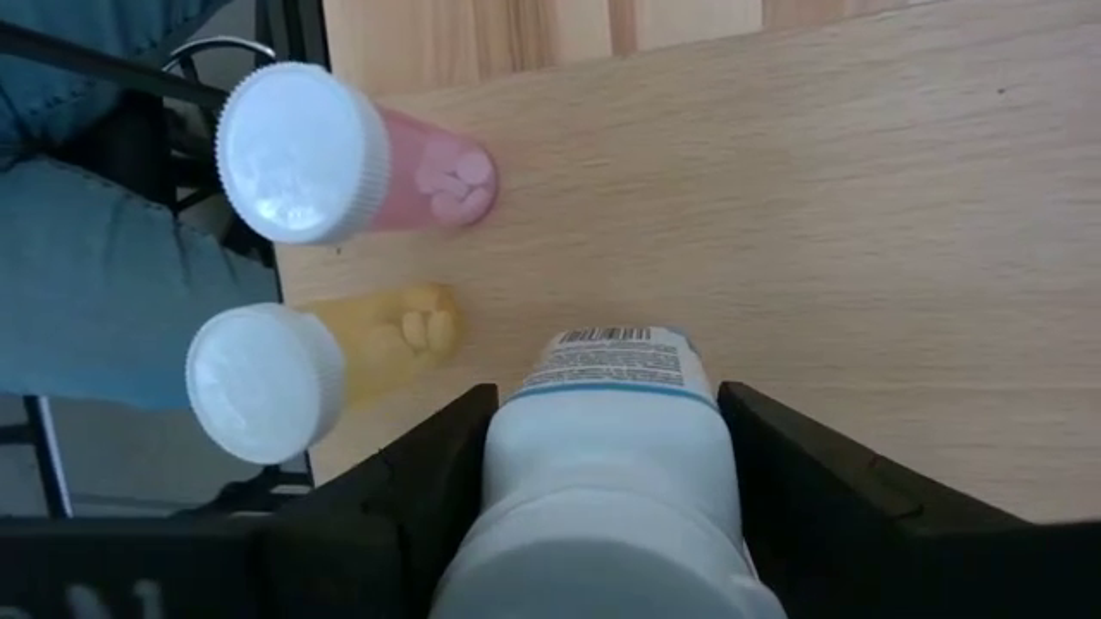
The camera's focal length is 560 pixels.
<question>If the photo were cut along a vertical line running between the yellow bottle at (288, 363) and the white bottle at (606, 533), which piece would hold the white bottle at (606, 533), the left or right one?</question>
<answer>right</answer>
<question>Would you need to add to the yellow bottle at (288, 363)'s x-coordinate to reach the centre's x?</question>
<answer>yes</answer>
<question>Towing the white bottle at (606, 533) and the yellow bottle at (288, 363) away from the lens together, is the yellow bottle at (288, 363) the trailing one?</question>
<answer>no</answer>
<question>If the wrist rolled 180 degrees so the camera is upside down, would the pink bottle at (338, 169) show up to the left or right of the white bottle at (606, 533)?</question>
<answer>right</answer>
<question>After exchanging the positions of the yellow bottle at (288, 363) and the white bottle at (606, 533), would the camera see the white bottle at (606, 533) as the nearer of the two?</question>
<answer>no</answer>
